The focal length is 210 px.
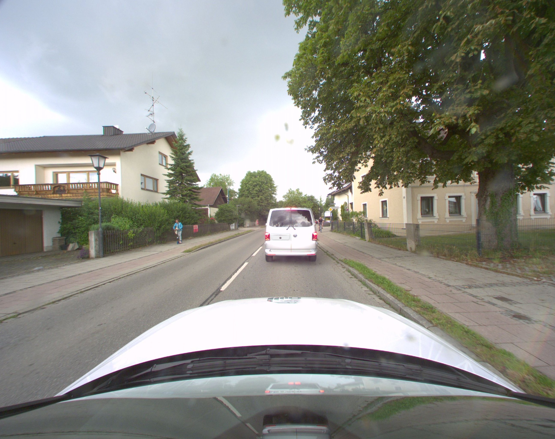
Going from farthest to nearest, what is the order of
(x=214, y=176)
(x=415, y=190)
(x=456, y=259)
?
(x=214, y=176), (x=415, y=190), (x=456, y=259)

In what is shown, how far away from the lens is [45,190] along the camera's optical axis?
14.7 m

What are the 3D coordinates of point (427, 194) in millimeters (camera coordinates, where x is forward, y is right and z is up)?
(14246, 9989, 1638)

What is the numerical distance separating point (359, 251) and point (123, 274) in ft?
28.2

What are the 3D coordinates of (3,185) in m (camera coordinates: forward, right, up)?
(17.99, -24.05, 2.79)

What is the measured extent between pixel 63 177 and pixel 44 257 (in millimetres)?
12030

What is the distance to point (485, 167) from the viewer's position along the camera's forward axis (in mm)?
6469

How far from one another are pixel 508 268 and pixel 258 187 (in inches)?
1954

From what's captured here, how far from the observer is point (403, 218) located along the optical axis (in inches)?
579

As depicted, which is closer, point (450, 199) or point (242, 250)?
point (242, 250)

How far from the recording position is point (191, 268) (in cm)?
686

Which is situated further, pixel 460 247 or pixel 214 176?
pixel 214 176

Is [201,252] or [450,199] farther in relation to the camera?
[450,199]

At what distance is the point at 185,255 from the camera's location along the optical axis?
9.20 metres

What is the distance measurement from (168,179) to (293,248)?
20064 mm

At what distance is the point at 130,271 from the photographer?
641cm

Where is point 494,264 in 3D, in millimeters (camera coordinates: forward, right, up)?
(5261, 5412, -1159)

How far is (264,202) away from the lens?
51791 millimetres

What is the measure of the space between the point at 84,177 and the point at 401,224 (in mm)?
24650

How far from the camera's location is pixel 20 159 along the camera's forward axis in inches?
616

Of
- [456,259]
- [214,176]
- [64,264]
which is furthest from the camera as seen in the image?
[214,176]

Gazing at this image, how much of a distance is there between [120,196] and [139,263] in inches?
428

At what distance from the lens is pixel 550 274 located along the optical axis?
4286 millimetres
